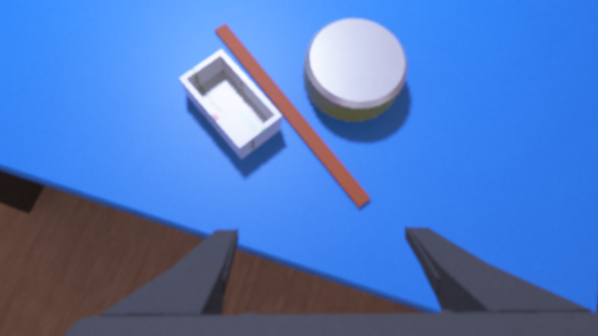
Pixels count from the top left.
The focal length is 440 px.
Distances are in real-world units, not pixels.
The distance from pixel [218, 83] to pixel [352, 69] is 12 cm.
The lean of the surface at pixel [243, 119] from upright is 90 degrees.
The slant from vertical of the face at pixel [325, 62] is 90 degrees.
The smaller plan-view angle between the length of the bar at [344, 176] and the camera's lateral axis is 52 degrees.
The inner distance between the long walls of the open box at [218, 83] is 4 cm.
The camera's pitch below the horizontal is 72 degrees.
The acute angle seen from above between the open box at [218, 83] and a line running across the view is 49 degrees.
